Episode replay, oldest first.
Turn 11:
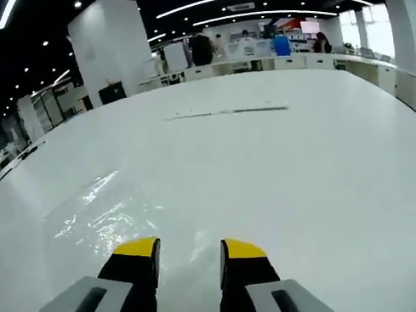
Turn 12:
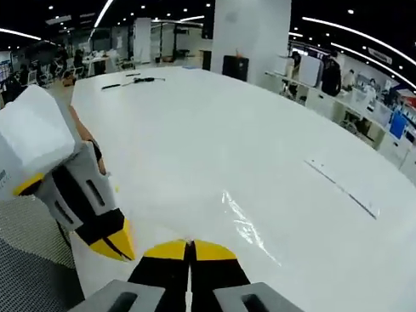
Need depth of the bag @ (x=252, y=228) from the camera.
approx. 28.2 cm

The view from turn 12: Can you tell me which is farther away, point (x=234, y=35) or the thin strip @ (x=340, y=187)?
point (x=234, y=35)

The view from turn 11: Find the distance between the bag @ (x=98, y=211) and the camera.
approx. 20.3 cm

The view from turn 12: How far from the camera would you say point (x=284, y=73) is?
approx. 214.4 cm

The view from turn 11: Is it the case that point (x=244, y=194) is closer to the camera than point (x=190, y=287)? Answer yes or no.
no

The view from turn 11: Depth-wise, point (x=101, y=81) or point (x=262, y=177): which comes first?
point (x=262, y=177)

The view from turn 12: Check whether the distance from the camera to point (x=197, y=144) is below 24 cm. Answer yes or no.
no

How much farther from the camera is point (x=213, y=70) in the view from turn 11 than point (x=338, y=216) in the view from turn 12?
174.3 cm

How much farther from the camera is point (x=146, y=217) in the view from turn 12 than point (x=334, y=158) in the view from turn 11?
7.3 cm

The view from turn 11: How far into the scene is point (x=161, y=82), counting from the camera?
approx. 269.9 cm

